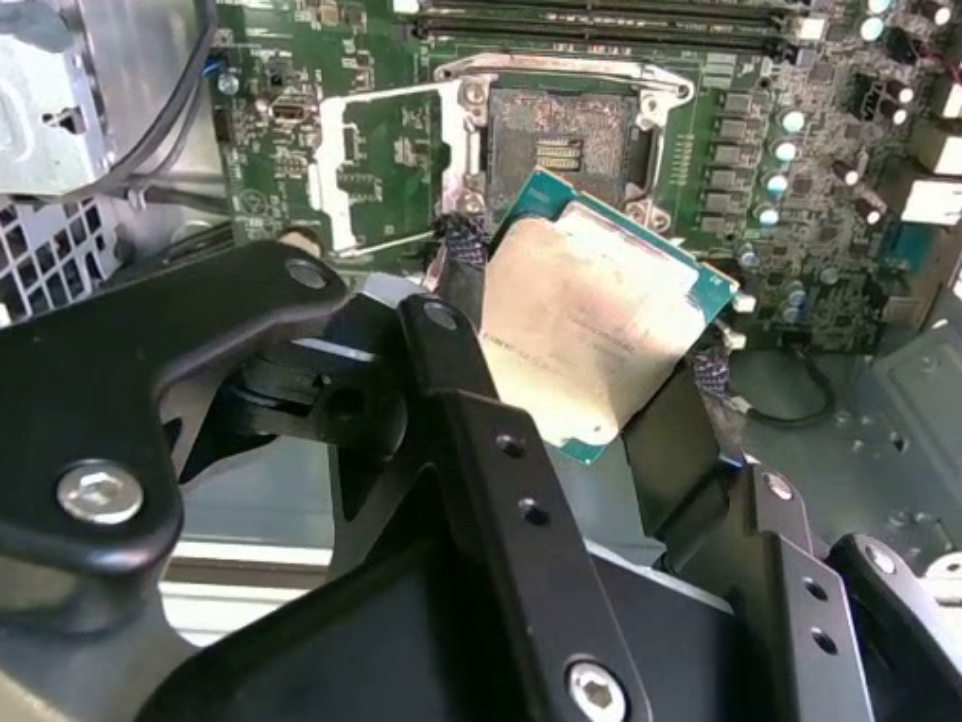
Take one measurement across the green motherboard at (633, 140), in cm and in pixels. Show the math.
True size ≈ 28.2 cm
Opposite edges: (218, 140), (904, 140)
Apparent size = 904 - 218 = 686 px
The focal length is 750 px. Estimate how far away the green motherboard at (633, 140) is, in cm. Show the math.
Depth = focal length × true size / apparent size = 750 × 28.2 / 686 = 30.8 cm
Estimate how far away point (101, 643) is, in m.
0.06
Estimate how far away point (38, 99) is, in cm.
22.4
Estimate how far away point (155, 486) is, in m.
0.07
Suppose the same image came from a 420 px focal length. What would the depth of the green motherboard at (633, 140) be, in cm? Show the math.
Depth = focal length × true size / apparent size = 420 × 28.2 / 686 = 17.3 cm
